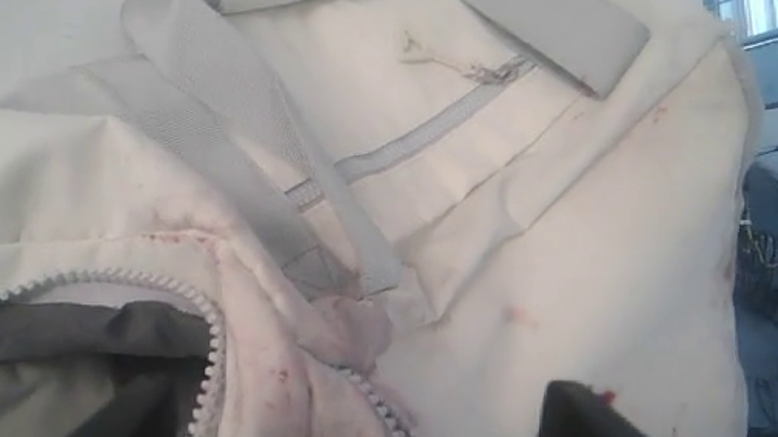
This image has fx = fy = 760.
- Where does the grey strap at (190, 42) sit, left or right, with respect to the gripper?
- left
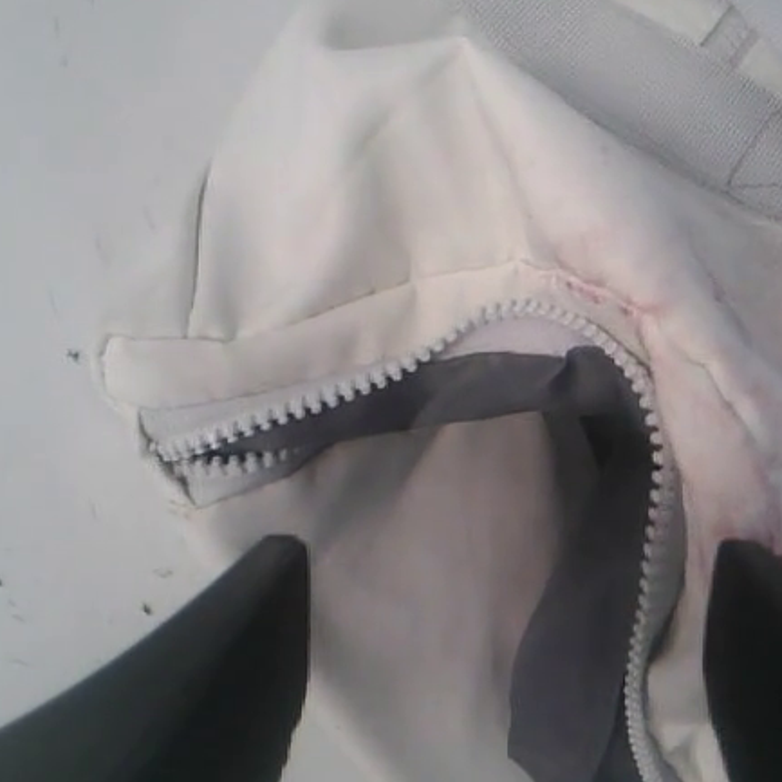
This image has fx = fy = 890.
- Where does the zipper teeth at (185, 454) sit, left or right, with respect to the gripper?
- left
